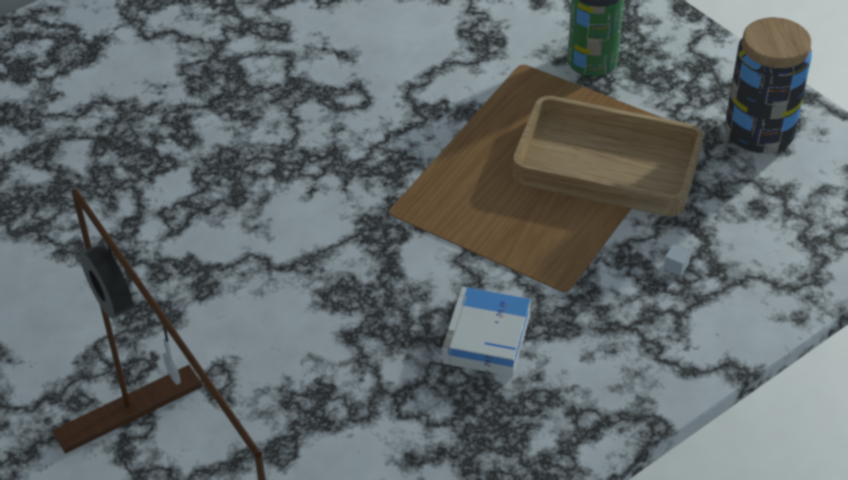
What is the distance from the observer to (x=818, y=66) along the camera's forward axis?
3.162 meters

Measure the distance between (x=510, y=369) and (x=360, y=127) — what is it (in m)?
0.434

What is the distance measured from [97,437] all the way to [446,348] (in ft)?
1.243

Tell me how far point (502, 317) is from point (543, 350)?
0.058m

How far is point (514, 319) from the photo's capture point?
67.17 inches

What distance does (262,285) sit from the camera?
1.785 meters

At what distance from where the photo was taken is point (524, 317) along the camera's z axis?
5.603 ft

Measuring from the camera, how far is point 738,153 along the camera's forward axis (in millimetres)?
1924

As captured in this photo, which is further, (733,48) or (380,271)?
(733,48)

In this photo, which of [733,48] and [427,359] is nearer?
[427,359]

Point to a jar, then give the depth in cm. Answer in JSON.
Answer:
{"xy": [768, 84], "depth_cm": 183.7}

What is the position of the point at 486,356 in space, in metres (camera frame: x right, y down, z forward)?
(0.067, 0.124, 1.675)

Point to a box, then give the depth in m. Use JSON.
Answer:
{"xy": [486, 331], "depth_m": 1.695}

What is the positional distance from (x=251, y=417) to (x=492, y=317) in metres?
0.282

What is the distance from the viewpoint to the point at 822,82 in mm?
3129

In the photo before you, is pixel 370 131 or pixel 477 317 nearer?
pixel 477 317

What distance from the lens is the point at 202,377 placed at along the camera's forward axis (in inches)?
50.07

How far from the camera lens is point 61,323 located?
1.750m

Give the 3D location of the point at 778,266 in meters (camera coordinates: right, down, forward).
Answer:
(0.406, 0.030, 1.795)
